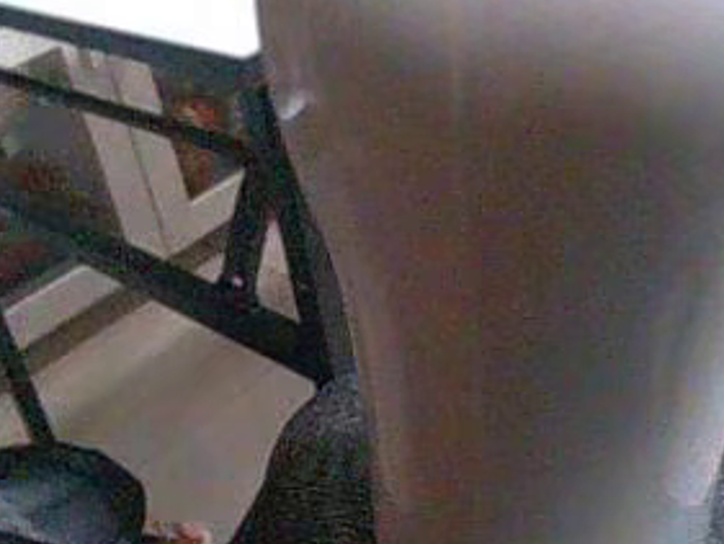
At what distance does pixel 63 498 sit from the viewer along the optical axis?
0.993 meters

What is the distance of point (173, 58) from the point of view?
1.664 feet

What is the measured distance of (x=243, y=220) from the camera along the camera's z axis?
2.314 feet

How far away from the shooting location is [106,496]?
0.991m

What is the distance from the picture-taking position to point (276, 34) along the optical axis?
0.066 metres

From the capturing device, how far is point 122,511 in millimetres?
974

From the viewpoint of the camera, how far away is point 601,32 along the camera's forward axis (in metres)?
0.057
